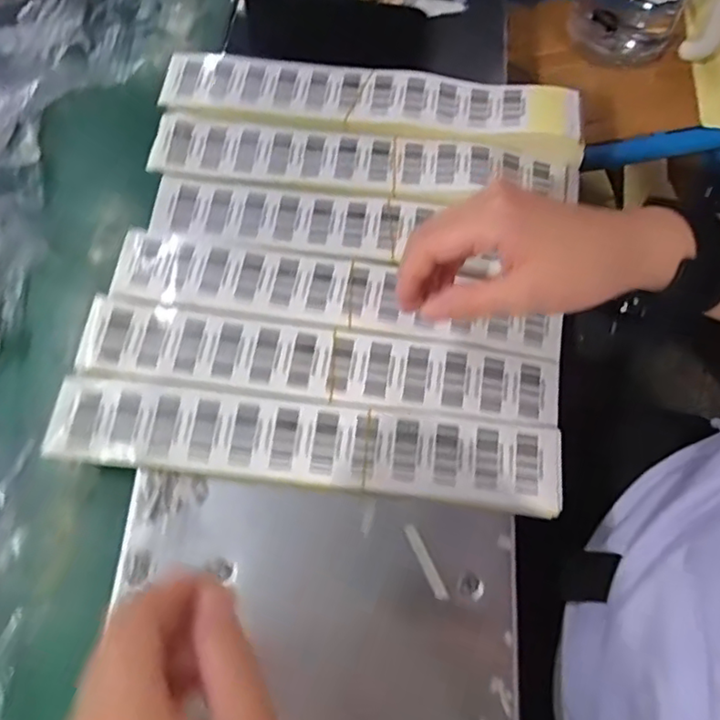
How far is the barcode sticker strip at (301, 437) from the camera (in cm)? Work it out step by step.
Edge pixels: (53, 414), (562, 474)
True size: about 32.3 cm
Apparent size = sqrt((562 - 53)^2 + (474 - 414)^2) = 513 px
Focal length: about 620 px
Distance = focal length * true size / apparent size = 620 * 32.3 / 513 = 39.0 cm
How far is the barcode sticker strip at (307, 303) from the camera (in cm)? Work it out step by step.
Edge pixels: (118, 263), (561, 326)
True size: about 32.1 cm
Apparent size = sqrt((561 - 118)^2 + (326 - 263)^2) = 447 px
Distance = focal length * true size / apparent size = 620 * 32.1 / 447 = 44.5 cm
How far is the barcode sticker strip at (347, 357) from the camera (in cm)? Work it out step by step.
Edge pixels: (83, 332), (558, 402)
True size: about 32.6 cm
Apparent size = sqrt((558 - 83)^2 + (402 - 332)^2) = 480 px
Distance = focal length * true size / apparent size = 620 * 32.6 / 480 = 42.1 cm
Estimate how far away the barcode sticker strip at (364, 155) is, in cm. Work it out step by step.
Edge pixels: (155, 144), (577, 187)
True size: about 33.0 cm
Apparent size = sqrt((577 - 155)^2 + (187 - 144)^2) = 424 px
Distance = focal length * true size / apparent size = 620 * 33.0 / 424 = 48.3 cm
